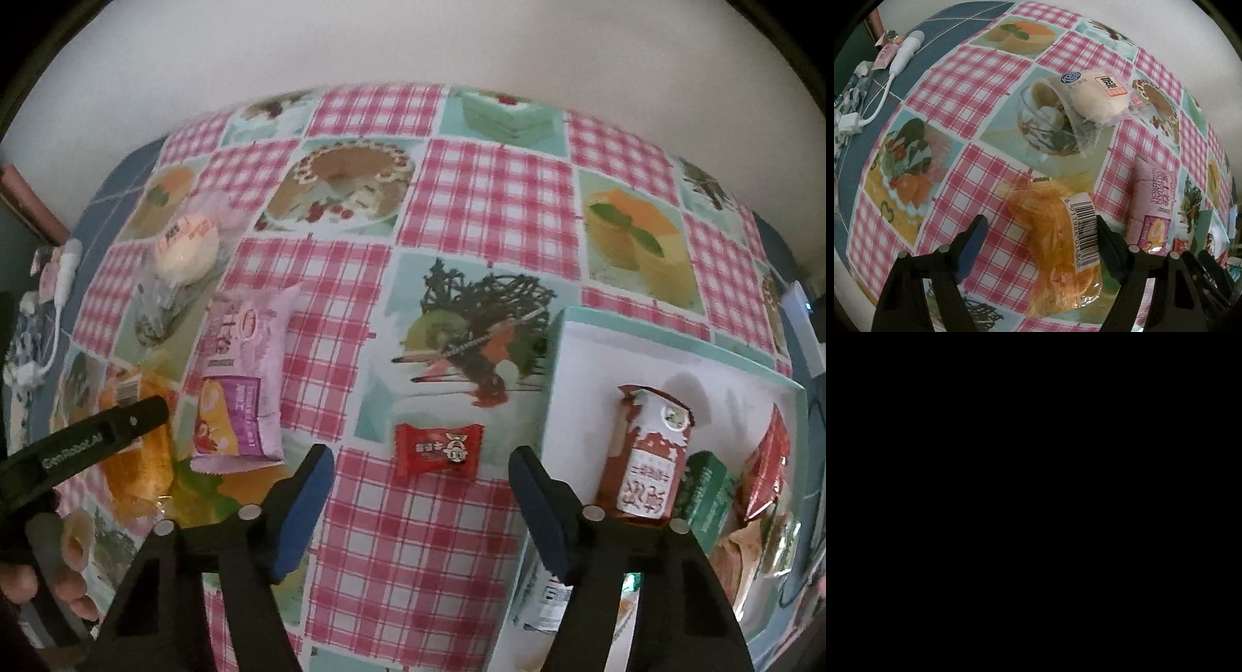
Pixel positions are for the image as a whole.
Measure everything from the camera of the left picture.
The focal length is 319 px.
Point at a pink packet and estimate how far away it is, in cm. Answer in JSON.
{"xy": [243, 382], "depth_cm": 13.5}
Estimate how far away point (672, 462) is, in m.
0.119
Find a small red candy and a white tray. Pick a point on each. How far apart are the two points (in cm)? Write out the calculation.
Small red candy: at (439, 450), depth ≈ 14.3 cm
White tray: at (584, 382), depth ≈ 15.9 cm
Difference in the image plane ≈ 8.7 cm
Depth difference = 15.9 - 14.3 = 1.6 cm
Distance = √(difference in the image plane² + depth difference²) = √(8.7² + 1.6²) = 8.8 cm
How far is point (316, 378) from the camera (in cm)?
17.0
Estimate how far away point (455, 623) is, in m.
0.127
